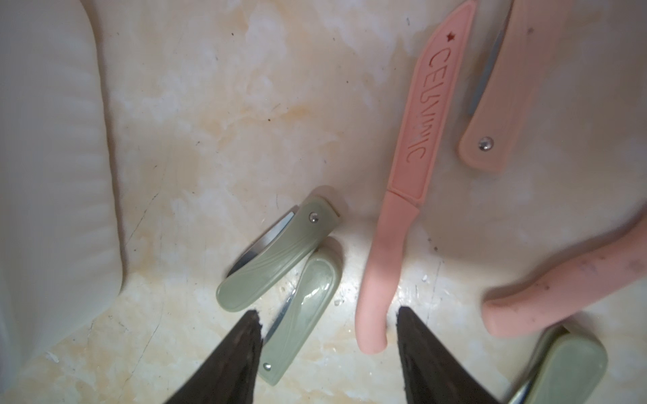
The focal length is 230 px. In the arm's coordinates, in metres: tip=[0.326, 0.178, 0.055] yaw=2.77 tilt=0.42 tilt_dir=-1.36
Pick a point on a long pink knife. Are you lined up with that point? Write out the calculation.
Long pink knife: pixel (410, 158)
Spot straight below the gripper: (340, 284)
Gap right in the image ≈ 0.035 m
Gap up in the image ≈ 0.068 m
Image right, in the arm's axes = (cos(yaw), sin(yaw)) = (cos(2.77), sin(2.77)) = (-0.932, 0.363)
Image up, in the arm's axes = (-sin(yaw), cos(yaw)) = (-0.363, -0.932)
Move = gap right × image right + gap up × image up = 0.035 × (-0.932, 0.363) + 0.068 × (-0.363, -0.932) = (-0.057, -0.051) m
New position = tip + move = (0.326, 0.178) + (-0.057, -0.051) = (0.269, 0.127) m
Distance to move = √((-0.057)² + (-0.051)²) = 0.076 m
Lined up (within 0.02 m)? 0.076 ≥ 0.02, so no
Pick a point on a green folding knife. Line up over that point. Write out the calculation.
Green folding knife: pixel (304, 307)
Spot straight below the gripper: (340, 284)
Gap right in the image ≈ -0.022 m
Gap up in the image ≈ -0.017 m
Image right, in the arm's axes = (cos(yaw), sin(yaw)) = (cos(2.77), sin(2.77)) = (-0.932, 0.363)
Image up, in the arm's axes = (-sin(yaw), cos(yaw)) = (-0.363, -0.932)
Move = gap right × image right + gap up × image up = -0.022 × (-0.932, 0.363) + (-0.017) × (-0.363, -0.932) = (0.027, 0.008) m
New position = tip + move = (0.326, 0.178) + (0.027, 0.008) = (0.353, 0.186) m
Distance to move = √(0.027² + 0.008²) = 0.028 m
Lined up before the move (within 0.02 m)? 0.028 ≥ 0.02, so no
